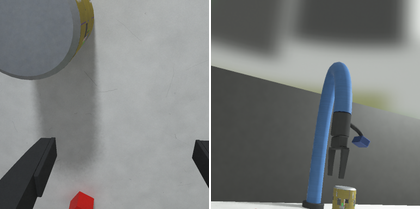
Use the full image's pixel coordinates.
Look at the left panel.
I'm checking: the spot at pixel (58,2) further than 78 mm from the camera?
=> yes
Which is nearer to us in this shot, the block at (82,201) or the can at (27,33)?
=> can
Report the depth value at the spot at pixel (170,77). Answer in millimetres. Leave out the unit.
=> 254
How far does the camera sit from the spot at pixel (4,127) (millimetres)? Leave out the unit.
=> 294
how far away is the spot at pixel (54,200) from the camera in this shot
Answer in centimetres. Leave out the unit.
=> 34.9
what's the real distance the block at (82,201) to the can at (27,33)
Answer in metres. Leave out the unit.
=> 0.272
